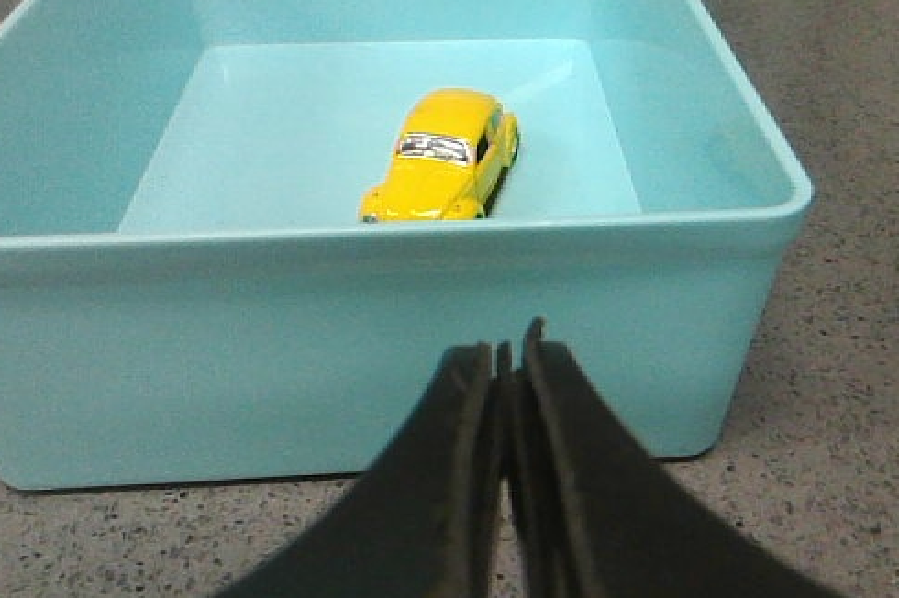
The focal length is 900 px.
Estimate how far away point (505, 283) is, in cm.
22.1
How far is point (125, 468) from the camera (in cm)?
26.2
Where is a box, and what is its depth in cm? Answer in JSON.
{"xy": [158, 298], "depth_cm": 21.8}
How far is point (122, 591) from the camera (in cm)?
24.5
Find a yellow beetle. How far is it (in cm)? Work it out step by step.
Pixel: (455, 151)
Edges: (397, 142), (492, 194)
Size in pixels = sqrt((492 - 397)^2 + (194 - 142)^2) = 108 px
Actual size ≈ 4.4 cm
Distance = focal length * actual size / size in pixels = 900 * 4.4 / 108 = 36.7 cm
